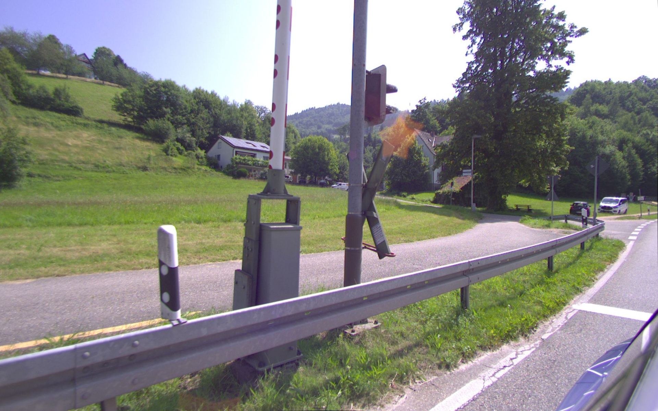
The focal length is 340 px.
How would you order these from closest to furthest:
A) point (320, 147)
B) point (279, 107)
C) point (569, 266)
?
point (279, 107), point (569, 266), point (320, 147)

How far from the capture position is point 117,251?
6.70 m

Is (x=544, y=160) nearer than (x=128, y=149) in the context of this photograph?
Yes

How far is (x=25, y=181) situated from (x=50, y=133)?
26.3m

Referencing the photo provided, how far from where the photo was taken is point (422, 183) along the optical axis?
70061 mm

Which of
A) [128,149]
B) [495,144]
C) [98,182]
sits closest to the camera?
[495,144]

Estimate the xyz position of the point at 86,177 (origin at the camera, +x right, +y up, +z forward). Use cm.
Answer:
(-3201, 312, 4567)

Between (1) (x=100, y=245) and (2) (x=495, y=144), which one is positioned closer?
(1) (x=100, y=245)

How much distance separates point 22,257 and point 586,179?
80.9 m

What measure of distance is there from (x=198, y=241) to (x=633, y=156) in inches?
3648

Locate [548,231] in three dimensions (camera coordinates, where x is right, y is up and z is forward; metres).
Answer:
(10.62, -1.37, 16.13)

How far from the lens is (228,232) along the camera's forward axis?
31.1 feet

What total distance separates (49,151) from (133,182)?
1425 centimetres

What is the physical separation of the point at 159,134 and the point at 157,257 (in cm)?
7711

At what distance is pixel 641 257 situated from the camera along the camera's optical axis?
30.4ft

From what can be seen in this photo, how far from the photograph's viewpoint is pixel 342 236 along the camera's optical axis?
1015cm

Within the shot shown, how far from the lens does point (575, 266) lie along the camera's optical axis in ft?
24.2

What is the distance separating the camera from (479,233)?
13.8 meters

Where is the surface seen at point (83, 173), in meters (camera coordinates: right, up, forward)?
(-32.95, 3.71, 46.40)

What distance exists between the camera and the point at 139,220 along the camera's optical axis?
10.3m

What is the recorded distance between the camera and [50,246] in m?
6.78

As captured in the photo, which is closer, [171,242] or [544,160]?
[171,242]

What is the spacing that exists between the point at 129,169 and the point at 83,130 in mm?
22768
